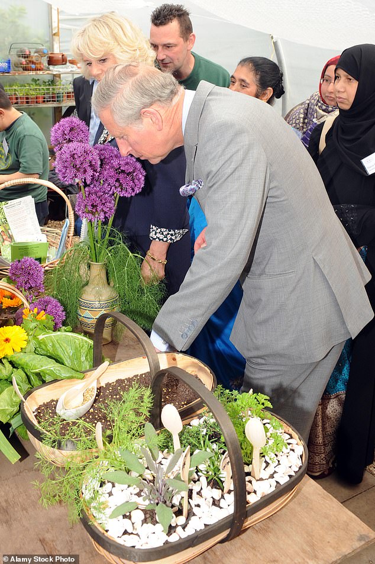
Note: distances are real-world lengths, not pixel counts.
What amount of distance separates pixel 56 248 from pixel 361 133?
1332mm

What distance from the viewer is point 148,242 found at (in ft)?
6.91

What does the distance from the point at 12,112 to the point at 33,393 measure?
2.75 m

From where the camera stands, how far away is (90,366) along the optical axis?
1.34m

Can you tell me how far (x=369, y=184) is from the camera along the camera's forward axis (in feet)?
6.89

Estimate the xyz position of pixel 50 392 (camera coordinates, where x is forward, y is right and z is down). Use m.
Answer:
(1.19, -0.31, 0.25)

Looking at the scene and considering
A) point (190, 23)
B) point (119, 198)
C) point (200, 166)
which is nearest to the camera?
point (200, 166)

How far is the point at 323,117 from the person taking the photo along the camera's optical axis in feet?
10.4

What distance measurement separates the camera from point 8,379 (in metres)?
1.24

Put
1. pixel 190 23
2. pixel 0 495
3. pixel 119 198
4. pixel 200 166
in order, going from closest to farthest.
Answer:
1. pixel 0 495
2. pixel 200 166
3. pixel 119 198
4. pixel 190 23

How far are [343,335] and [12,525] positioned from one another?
41.2 inches

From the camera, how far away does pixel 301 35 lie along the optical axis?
431 cm

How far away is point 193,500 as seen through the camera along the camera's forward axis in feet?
2.90

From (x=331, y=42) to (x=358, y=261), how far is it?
3.22 m

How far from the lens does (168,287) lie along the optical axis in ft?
6.88

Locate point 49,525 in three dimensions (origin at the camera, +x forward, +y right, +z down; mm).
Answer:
(966, -257, 454)

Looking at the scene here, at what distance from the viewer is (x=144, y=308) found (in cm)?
170

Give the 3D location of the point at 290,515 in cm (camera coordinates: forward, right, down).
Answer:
(97, 19, 44)

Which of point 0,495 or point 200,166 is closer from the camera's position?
point 0,495

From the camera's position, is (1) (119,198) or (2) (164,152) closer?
(2) (164,152)

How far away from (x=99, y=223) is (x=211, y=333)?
894mm

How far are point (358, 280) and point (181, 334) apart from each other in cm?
61

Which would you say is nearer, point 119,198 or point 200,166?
point 200,166
